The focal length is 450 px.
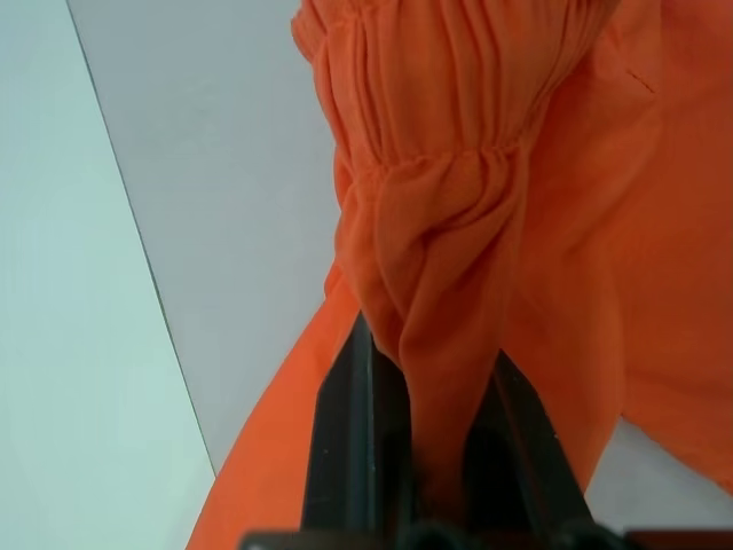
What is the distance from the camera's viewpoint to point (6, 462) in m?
0.35

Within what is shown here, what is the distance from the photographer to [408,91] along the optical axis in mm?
60

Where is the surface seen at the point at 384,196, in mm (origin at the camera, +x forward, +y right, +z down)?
(61, 2, -11)

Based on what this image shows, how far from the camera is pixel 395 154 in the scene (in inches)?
2.47

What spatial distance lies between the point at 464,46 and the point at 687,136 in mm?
126

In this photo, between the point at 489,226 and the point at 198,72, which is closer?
the point at 489,226

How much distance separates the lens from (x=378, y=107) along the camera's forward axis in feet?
0.20

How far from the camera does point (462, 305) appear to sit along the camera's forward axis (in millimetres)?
61

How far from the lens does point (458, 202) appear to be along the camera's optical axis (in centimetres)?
6.0

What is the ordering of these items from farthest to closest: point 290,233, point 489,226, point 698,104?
1. point 290,233
2. point 698,104
3. point 489,226

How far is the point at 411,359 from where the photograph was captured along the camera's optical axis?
0.202 feet

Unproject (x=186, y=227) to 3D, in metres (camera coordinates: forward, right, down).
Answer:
(0.283, -0.114, -0.031)

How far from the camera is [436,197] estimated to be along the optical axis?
2.38 inches

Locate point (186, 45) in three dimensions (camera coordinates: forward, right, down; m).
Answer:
(0.307, -0.124, -0.159)

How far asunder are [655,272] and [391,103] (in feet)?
0.41

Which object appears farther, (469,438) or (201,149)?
(201,149)

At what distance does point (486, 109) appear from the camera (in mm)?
60

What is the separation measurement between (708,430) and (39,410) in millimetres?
413

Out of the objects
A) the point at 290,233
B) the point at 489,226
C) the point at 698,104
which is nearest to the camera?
the point at 489,226

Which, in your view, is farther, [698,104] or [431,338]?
[698,104]

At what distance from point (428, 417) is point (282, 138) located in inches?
8.78

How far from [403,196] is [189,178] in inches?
10.23

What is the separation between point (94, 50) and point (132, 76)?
0.05 m
